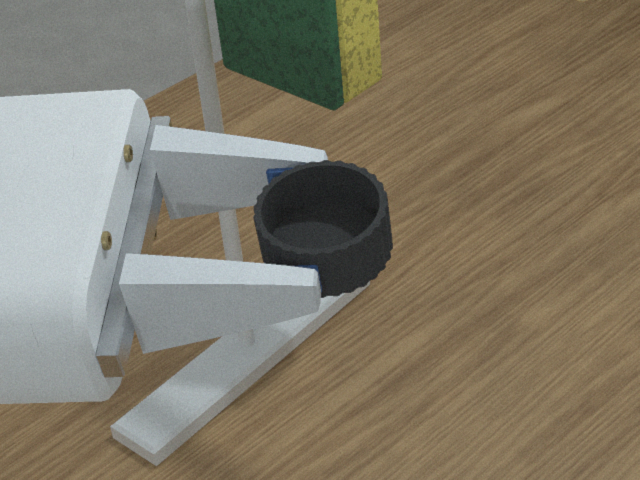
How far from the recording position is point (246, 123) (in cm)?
81.7

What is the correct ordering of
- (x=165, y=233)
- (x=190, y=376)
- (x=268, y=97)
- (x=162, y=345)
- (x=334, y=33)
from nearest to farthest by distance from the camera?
(x=162, y=345)
(x=334, y=33)
(x=190, y=376)
(x=165, y=233)
(x=268, y=97)

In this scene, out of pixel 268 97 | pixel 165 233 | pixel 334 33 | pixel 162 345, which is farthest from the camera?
pixel 268 97

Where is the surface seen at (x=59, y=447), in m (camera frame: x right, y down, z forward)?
(-0.125, 0.099, 0.603)

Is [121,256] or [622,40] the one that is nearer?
[121,256]

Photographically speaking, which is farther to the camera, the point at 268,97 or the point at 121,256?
the point at 268,97

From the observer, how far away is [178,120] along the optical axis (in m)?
0.827

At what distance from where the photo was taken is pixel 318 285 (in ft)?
1.071

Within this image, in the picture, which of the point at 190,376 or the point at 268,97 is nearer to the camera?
the point at 190,376

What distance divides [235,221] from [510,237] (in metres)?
0.188

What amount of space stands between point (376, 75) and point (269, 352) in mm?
180

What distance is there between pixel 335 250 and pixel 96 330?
6.4 cm

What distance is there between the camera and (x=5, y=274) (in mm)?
315

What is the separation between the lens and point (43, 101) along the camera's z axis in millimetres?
364

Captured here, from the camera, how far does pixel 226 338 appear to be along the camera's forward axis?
25.09 inches

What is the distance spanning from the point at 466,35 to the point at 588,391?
356 millimetres

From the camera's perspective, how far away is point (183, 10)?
7.878 feet

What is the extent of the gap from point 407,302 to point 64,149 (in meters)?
0.345

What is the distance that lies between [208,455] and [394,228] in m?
0.191

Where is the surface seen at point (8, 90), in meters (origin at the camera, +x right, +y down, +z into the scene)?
(-0.547, -0.263, 2.213)

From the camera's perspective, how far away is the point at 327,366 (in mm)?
633

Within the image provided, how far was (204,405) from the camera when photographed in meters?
0.601

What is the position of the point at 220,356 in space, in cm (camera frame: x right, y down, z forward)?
(-5.0, 5.8, 62.7)
